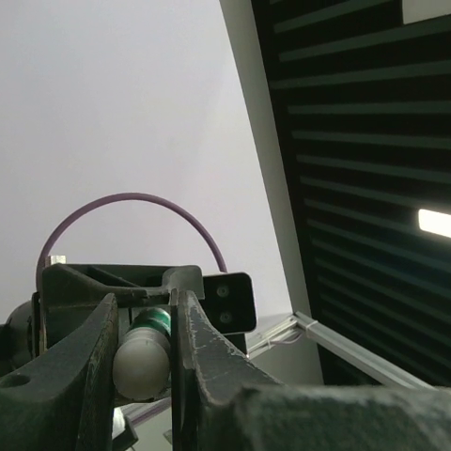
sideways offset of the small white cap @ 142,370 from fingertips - 2 mm left
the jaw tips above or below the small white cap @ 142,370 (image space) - above
